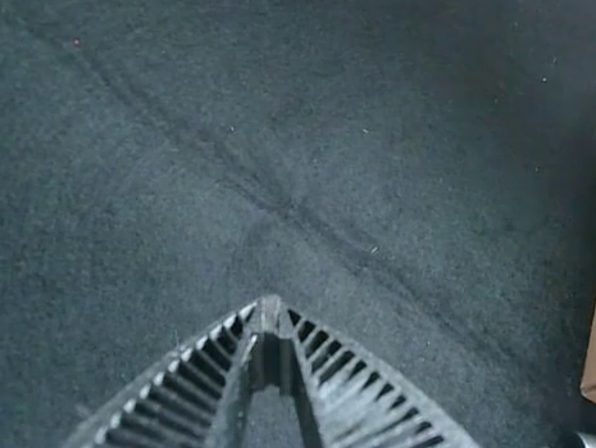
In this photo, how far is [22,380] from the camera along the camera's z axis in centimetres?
16.5

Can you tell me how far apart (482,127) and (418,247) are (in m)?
0.083

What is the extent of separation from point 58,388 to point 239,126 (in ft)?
0.377

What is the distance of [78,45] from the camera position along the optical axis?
0.753 feet

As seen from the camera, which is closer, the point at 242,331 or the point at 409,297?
the point at 242,331

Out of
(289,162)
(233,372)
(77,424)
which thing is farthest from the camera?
(289,162)

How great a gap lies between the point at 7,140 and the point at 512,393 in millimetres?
195

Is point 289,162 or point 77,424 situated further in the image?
point 289,162

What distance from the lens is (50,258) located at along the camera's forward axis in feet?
0.606

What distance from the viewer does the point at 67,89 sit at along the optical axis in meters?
0.218

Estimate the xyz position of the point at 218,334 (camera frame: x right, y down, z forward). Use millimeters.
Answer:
(-16, 22, 116)

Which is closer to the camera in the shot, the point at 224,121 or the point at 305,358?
the point at 305,358

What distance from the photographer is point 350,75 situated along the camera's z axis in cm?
26.5

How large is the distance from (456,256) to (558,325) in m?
0.049

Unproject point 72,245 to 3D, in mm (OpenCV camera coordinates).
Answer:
(-71, 7, 189)

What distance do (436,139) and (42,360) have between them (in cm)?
18.0

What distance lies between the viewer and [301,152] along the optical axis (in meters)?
0.234

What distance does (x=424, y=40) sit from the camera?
29.5 centimetres

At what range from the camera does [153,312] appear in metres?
0.185

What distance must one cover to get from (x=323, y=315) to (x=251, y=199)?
5.1 centimetres

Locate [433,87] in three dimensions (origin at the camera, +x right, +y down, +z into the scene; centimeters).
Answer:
(6.5, -6.5, 27.8)

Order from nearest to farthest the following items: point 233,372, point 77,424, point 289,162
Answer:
point 233,372 → point 77,424 → point 289,162

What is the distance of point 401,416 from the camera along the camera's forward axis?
92mm
